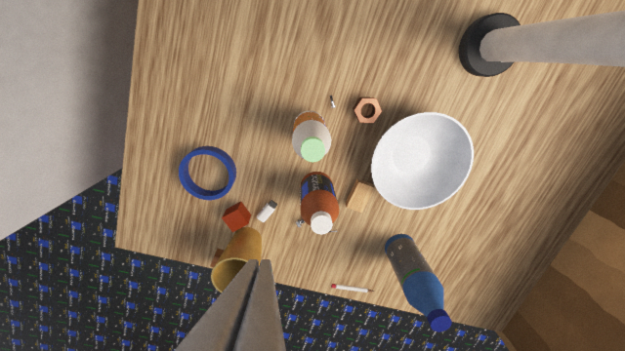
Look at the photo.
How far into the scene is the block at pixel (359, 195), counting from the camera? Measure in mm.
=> ~529 millimeters
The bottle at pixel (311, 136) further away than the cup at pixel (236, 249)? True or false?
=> false
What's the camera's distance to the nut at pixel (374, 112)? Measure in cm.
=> ~47.7 centimeters
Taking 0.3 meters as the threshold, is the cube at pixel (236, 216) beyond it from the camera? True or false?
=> true
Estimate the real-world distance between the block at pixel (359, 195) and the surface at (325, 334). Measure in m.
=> ~1.606 meters
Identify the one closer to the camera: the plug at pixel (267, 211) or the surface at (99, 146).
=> the plug at pixel (267, 211)
